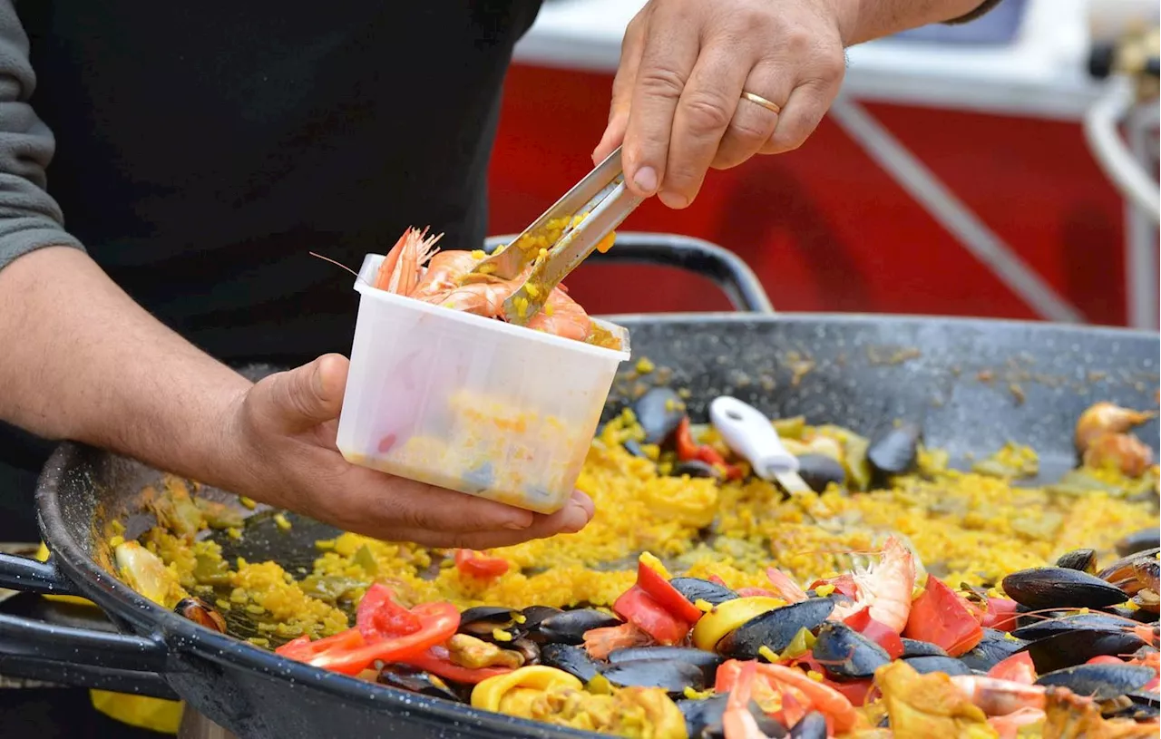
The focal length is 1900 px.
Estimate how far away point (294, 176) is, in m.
1.27
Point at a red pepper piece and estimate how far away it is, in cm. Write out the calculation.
Pixel: (943, 619)
Endpoints: (919, 597), (974, 646)
Span in pixels = √((974 − 919)² + (646 − 597)²) = 74 px
Actual span ≈ 3.8 cm
Depth = focal length × actual span ÷ span in pixels = 1900 × 3.8 ÷ 74 = 97.6 cm
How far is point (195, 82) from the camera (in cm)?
121.5
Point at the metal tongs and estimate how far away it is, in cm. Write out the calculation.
Pixel: (570, 244)
Endpoints: (505, 316), (624, 170)
Span in pixels = √((624 − 505)² + (316 − 170)²) = 188 px
Actual span ≈ 9.8 cm
Depth = focal length × actual span ÷ span in pixels = 1900 × 9.8 ÷ 188 = 99.0 cm
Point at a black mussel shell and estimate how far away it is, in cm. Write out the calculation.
Pixel: (1060, 589)
Endpoints: (1002, 584), (1126, 597)
Span in pixels = √((1126 − 1002)² + (597 − 584)²) = 125 px
Actual span ≈ 6.5 cm
Depth = focal length × actual span ÷ span in pixels = 1900 × 6.5 ÷ 125 = 98.8 cm
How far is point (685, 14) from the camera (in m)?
1.00
